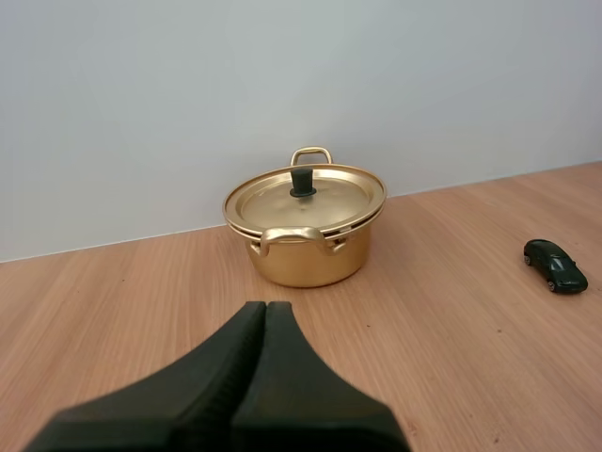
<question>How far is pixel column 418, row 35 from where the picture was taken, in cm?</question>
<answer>43.4 centimeters</answer>
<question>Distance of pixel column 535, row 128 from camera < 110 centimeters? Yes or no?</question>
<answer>yes</answer>
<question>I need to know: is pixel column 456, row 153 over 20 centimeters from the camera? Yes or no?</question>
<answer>yes</answer>
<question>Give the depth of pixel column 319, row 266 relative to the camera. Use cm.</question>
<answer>34.8 centimeters</answer>
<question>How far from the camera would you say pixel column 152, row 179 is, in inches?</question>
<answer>18.1 inches</answer>
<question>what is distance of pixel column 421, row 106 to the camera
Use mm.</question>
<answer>477 millimeters</answer>
